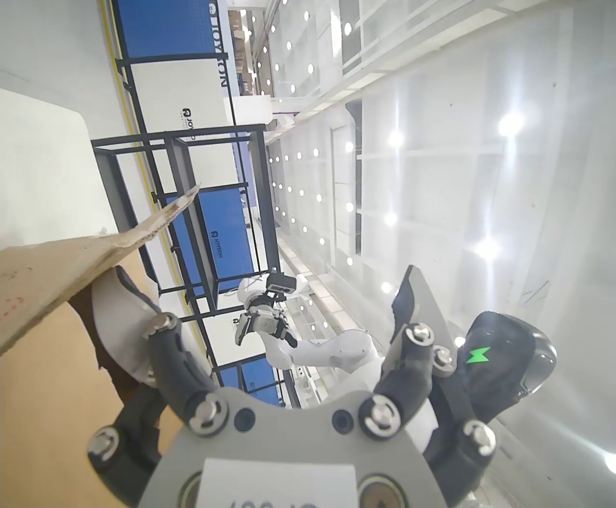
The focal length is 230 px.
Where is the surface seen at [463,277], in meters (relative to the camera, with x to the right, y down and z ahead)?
(3.051, 0.344, 4.059)

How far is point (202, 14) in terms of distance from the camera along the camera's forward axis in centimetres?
222.4

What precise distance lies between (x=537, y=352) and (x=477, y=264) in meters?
4.263

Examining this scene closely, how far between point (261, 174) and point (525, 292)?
13.395ft

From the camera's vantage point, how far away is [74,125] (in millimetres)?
468

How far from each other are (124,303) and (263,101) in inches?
224.68

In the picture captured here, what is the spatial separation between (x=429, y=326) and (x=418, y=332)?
1.2 centimetres

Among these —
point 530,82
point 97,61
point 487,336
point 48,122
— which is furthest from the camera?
point 530,82

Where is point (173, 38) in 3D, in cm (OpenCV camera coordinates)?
(-127.0, -231.3, 224.2)

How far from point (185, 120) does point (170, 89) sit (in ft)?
1.060

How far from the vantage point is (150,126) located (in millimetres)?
2495

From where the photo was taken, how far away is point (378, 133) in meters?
4.917

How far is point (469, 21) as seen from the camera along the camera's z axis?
2.955 meters

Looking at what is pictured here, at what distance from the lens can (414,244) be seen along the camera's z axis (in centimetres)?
474.7

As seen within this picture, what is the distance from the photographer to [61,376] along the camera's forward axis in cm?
14.4

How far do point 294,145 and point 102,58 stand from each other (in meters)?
5.506

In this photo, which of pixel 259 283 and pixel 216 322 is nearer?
pixel 259 283

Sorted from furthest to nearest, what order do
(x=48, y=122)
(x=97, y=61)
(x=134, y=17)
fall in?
(x=134, y=17)
(x=97, y=61)
(x=48, y=122)

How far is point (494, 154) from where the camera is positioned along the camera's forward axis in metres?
3.338

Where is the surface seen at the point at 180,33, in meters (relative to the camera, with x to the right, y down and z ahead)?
(-1.200, -2.367, 2.243)

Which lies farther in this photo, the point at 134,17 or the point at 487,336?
the point at 134,17

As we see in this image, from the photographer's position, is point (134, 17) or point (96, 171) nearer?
point (96, 171)

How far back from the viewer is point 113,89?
6.696ft
